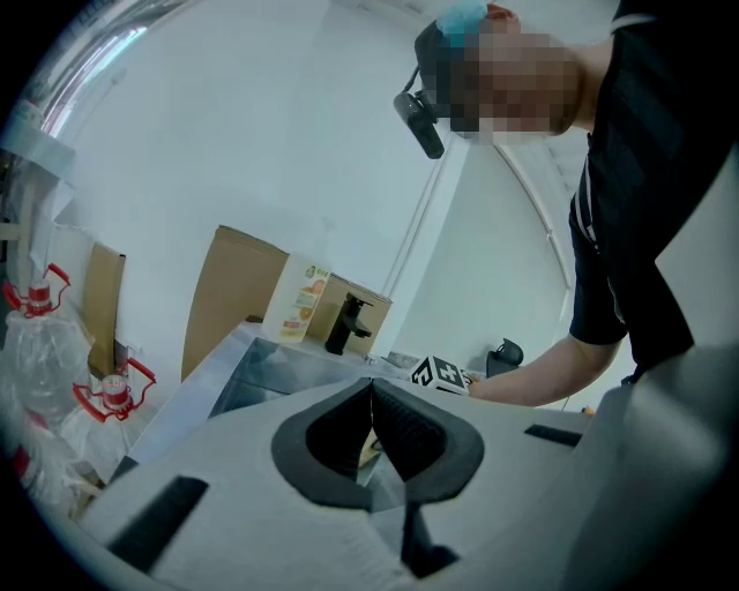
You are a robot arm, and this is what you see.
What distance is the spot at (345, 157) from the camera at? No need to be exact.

51 centimeters

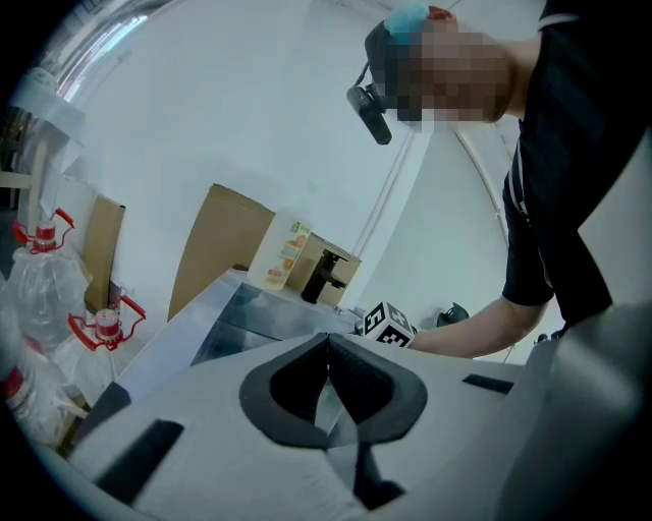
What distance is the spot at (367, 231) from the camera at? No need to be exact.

63 centimeters

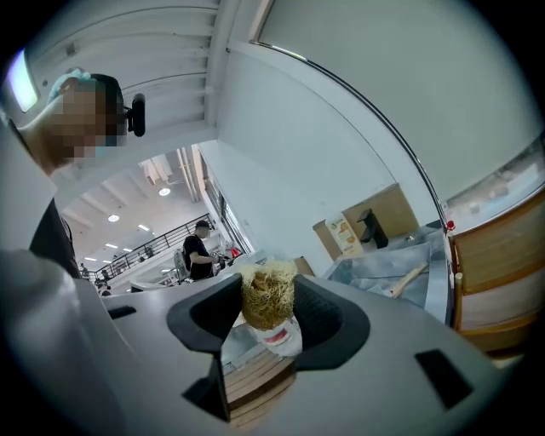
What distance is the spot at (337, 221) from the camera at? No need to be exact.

56 centimeters

